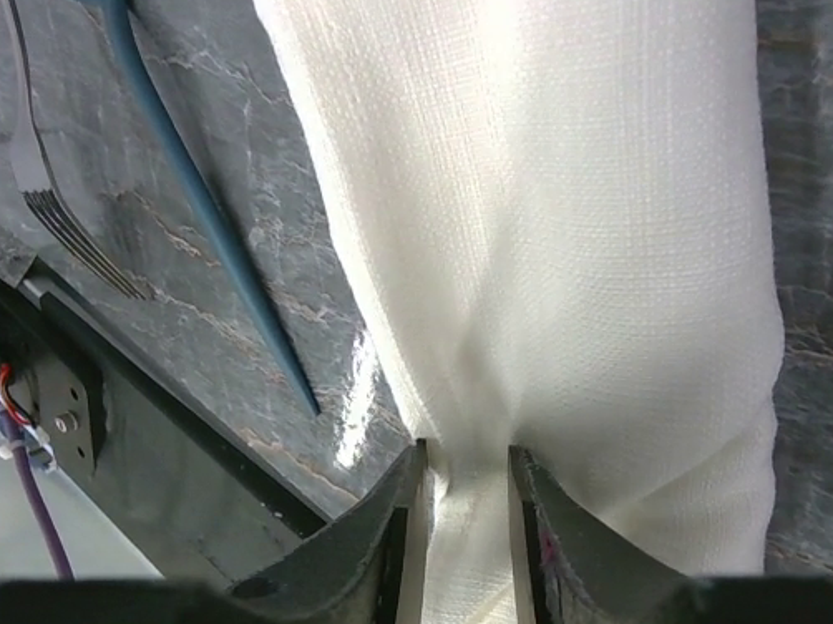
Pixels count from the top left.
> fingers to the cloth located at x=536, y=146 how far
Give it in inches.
around 2.8 inches
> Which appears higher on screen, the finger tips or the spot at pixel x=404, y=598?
the finger tips
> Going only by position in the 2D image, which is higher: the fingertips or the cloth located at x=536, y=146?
the cloth located at x=536, y=146
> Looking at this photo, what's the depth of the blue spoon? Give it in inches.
around 7.1 inches
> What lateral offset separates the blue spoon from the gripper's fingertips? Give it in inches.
left: 3.9 inches
